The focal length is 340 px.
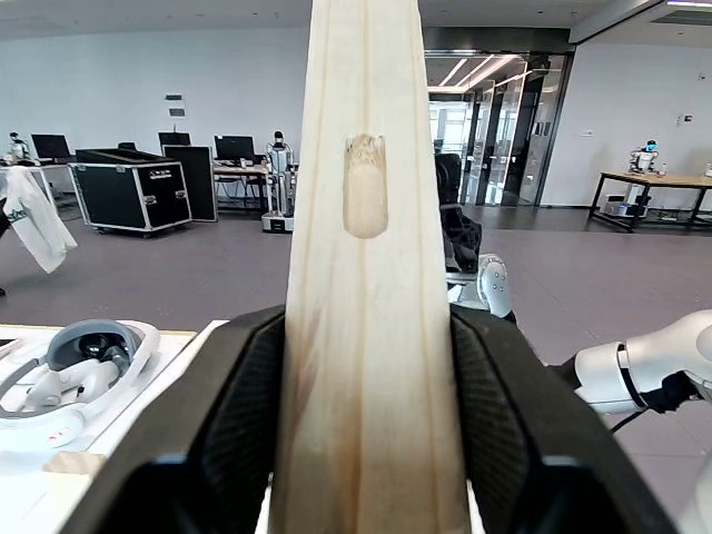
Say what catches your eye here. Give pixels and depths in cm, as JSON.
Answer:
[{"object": "rounded notch", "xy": [365, 201], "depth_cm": 8.8}]

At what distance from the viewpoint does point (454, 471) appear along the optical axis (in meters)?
0.07

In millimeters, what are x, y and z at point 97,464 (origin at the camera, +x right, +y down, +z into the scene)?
(-187, 122, 236)

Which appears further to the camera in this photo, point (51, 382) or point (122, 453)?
point (51, 382)

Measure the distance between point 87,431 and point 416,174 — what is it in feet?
2.30

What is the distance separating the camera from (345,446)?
0.236 ft

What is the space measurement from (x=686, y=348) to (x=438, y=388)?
330 mm

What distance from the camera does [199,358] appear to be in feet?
0.21

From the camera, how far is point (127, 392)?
63.2cm

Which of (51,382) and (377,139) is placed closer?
(377,139)

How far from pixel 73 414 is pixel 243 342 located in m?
0.62

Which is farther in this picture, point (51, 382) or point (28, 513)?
point (51, 382)

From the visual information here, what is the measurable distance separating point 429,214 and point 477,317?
0.098 ft

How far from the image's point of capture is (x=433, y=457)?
0.07 meters

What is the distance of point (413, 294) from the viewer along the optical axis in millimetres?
81

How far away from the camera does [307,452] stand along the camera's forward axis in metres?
0.07

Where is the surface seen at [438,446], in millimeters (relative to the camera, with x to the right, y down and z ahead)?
(16, 33, 72)

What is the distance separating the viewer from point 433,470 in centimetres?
7.1
